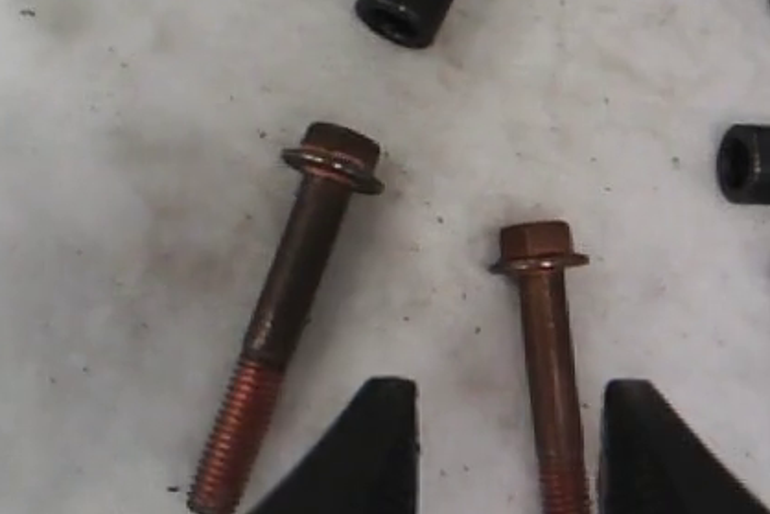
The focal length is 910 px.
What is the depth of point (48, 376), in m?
0.164
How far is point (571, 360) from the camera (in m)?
0.176
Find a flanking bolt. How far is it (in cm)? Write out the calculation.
Pixel: (284, 319)
Edge pixels: (243, 495), (344, 127)
Apparent size = √((344 - 243)² + (495 - 127)²) = 382 px
Real size ≈ 6.9 cm
Distance from the camera = focal length × real size / apparent size = 910 × 6.9 / 382 = 16.4 cm
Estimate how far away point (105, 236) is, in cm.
17.2
